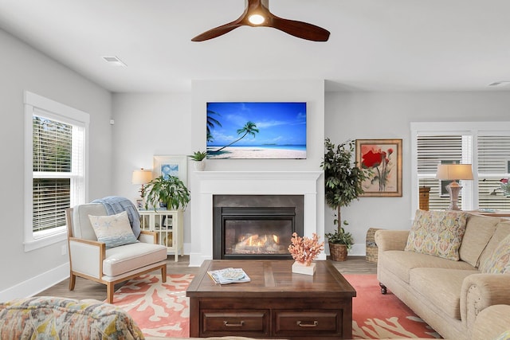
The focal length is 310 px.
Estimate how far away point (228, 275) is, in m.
2.434
